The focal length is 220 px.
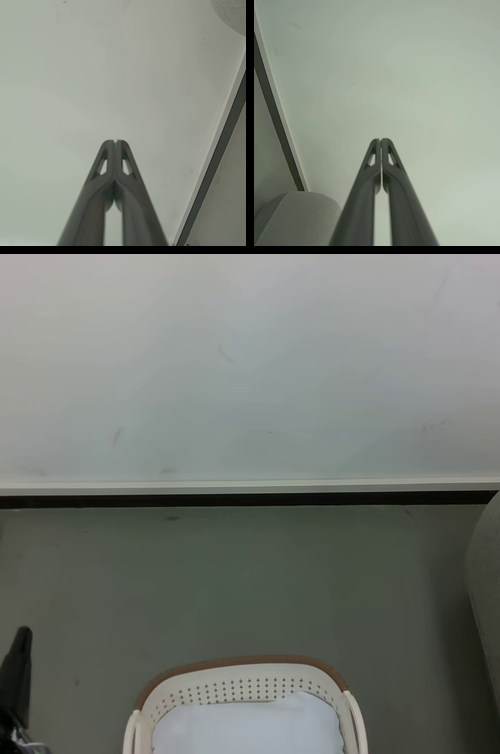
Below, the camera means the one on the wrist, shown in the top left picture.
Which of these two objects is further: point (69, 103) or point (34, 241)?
point (34, 241)

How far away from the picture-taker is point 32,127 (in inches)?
27.60

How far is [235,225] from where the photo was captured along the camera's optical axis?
732 millimetres

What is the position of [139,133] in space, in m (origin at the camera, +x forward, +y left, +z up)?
(0.742, -0.054, -0.036)

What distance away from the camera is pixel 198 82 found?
2.227 ft

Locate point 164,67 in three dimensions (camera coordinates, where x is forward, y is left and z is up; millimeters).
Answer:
(650, -122, 166)

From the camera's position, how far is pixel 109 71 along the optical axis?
64.2 cm

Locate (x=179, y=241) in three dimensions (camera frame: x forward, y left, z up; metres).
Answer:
(0.998, -0.270, -0.565)

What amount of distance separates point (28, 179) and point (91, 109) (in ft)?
1.25

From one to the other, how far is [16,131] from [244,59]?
761mm

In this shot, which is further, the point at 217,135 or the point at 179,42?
the point at 217,135

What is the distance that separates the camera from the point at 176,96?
0.69 meters

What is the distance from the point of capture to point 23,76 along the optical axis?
0.63 meters

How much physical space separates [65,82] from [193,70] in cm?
39.2

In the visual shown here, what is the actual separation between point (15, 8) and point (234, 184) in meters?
0.88

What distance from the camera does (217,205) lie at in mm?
847

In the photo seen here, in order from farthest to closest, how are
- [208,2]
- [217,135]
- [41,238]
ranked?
[41,238], [217,135], [208,2]

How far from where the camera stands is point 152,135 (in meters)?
0.75

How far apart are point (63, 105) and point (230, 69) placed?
53.3 cm

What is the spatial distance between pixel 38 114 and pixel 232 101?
63.2 cm

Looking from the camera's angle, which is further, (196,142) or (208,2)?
(196,142)

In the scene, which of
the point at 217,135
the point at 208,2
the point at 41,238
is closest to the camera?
the point at 208,2

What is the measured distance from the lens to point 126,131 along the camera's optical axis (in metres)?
0.73
